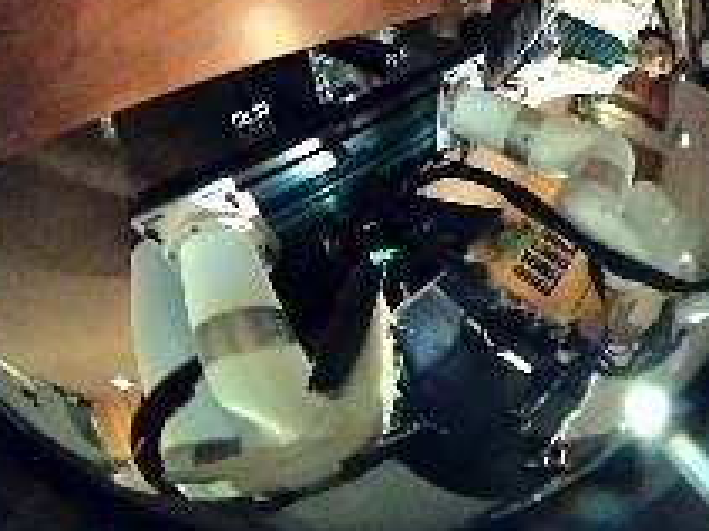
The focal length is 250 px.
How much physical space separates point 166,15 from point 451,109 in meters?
0.426

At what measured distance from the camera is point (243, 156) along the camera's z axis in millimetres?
273

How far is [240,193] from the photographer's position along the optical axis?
10.87 inches

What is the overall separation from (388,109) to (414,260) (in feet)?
0.750

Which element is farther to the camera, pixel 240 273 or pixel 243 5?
pixel 240 273

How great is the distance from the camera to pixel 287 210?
350mm

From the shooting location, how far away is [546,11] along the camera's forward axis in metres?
0.483

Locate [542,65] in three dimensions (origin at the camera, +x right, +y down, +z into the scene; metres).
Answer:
(0.737, -0.580, 0.621)

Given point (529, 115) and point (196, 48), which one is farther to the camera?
point (529, 115)

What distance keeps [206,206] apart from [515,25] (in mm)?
1016

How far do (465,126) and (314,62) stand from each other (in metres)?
0.422

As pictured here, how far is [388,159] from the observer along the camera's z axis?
1.272ft

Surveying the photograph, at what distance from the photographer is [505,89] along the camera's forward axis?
2.293 feet

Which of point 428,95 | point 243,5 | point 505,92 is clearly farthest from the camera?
point 505,92

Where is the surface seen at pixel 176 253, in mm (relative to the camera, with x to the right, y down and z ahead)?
(-208, 11, 292)

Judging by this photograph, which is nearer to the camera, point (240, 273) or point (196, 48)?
point (196, 48)

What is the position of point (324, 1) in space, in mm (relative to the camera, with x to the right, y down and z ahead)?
(-21, -182, 113)

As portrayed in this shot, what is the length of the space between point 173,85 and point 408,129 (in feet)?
1.116

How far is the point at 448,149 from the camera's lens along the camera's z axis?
0.449 metres

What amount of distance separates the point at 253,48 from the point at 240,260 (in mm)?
215

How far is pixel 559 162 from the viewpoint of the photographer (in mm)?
296

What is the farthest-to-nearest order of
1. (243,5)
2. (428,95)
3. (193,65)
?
(428,95)
(193,65)
(243,5)

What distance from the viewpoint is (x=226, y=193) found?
272mm
